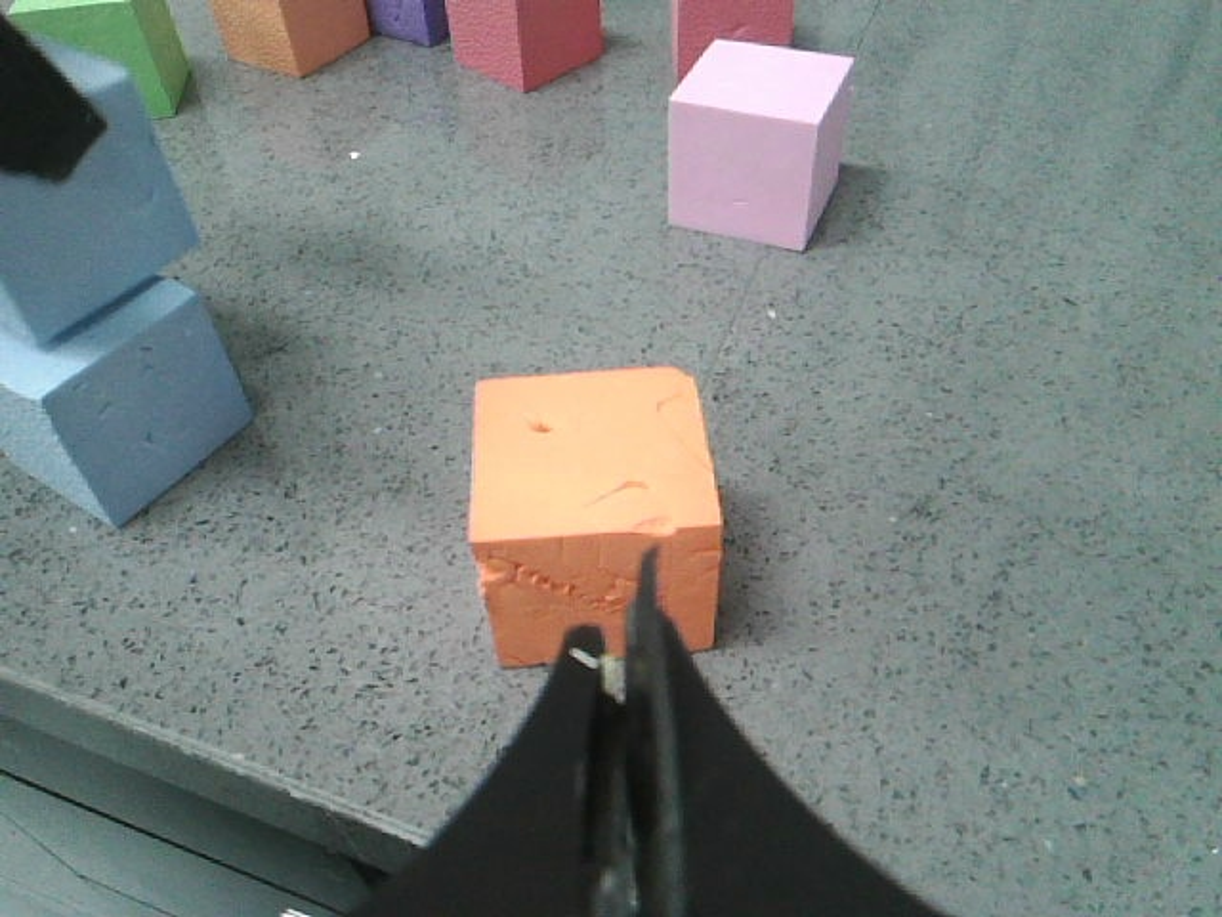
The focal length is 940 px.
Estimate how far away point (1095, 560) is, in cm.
29.1
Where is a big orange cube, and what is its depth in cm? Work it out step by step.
Position in the image: (592, 463)
Edge pixels: (469, 525), (719, 504)
Size in pixels = sqrt((719 - 469)**2 + (525 - 504)**2) = 251 px
Physical size ~ 6.2 cm
Depth = focal length * physical size / size in pixels = 940 * 6.2 / 251 = 23.2 cm
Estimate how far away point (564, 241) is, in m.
0.419
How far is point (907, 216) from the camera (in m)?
0.423
